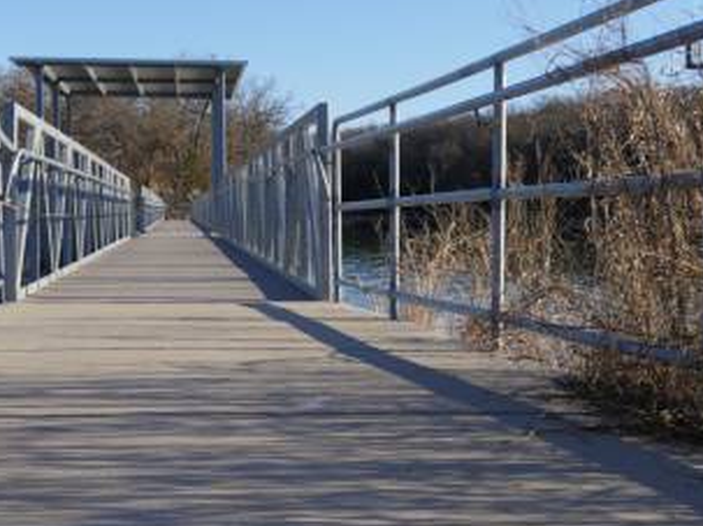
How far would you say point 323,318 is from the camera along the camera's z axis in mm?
7265

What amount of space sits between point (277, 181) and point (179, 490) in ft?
32.0

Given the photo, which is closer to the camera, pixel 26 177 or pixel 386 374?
pixel 386 374

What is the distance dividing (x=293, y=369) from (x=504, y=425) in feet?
4.33

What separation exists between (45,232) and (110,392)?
6654 mm

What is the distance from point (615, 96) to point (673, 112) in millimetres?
293

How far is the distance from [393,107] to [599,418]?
3.21 metres

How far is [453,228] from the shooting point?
7.32 m

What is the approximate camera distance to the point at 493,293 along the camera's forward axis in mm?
5313

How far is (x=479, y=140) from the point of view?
6423mm

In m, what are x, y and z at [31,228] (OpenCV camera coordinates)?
(-2.34, -0.26, 9.22)

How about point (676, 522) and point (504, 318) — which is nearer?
point (676, 522)

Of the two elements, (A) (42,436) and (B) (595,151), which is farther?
(B) (595,151)

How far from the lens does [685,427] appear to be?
353cm

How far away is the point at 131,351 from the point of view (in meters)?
5.33

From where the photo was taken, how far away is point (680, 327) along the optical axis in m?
3.64

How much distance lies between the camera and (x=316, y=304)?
8.32m

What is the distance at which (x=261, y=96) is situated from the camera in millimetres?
51803

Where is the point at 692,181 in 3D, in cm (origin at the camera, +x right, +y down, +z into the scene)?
(92, -22, 358)

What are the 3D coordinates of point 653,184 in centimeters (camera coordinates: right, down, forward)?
(87, -22, 378)

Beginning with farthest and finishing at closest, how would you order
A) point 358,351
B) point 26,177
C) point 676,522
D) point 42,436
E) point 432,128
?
point 26,177 → point 432,128 → point 358,351 → point 42,436 → point 676,522

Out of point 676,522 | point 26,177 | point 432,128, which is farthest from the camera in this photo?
point 26,177

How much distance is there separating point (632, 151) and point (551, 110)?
687 millimetres
